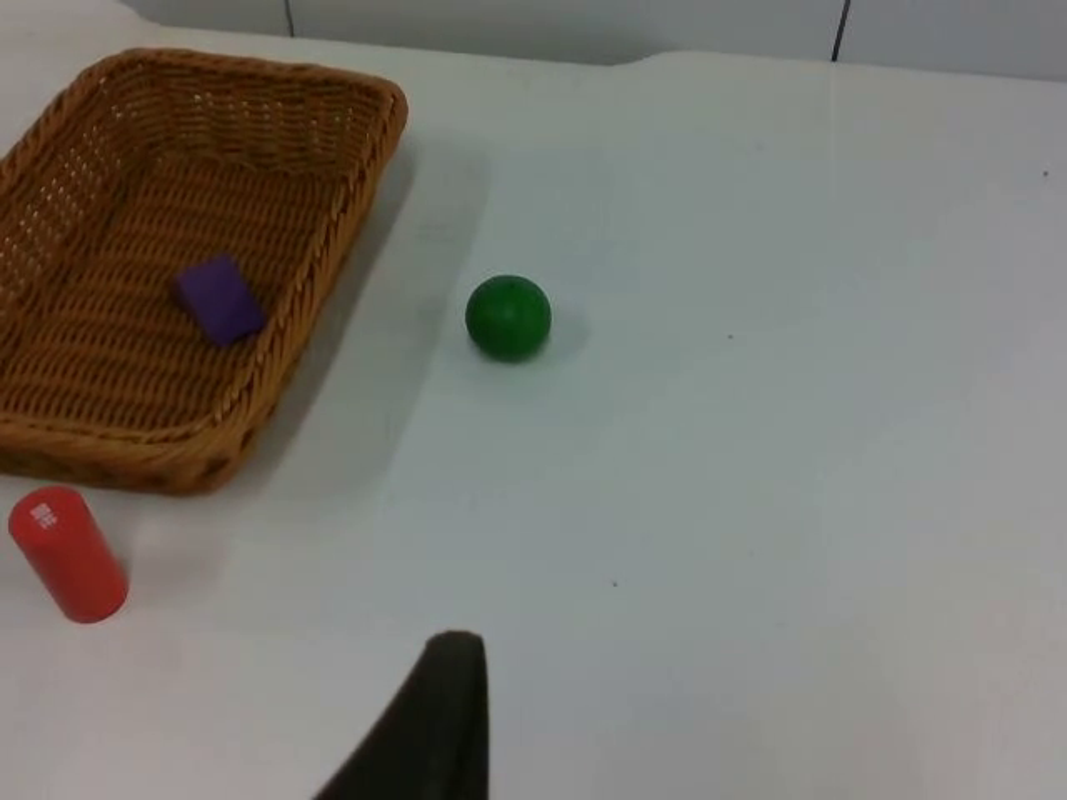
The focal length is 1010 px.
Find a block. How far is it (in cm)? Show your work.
Position in the image: (222, 302)
Edge pixels: (198, 265), (240, 339)
Apparent size = √((240 - 198)² + (339 - 265)²) = 85 px
Real size ≈ 4.2 cm
Depth = focal length × real size / apparent size = 1010 × 4.2 / 85 = 49.9 cm
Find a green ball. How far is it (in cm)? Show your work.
Position in the image: (509, 315)
Edge pixels: (508, 275), (508, 364)
Apparent size = 364 - 275 = 89 px
Real size ≈ 4.5 cm
Depth = focal length × real size / apparent size = 1010 × 4.5 / 89 = 51.1 cm
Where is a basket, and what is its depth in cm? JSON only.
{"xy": [359, 184], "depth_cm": 54.8}
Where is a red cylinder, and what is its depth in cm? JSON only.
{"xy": [67, 554], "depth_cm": 40.0}
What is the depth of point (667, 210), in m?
0.62
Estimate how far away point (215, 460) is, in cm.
44.9
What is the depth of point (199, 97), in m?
0.62
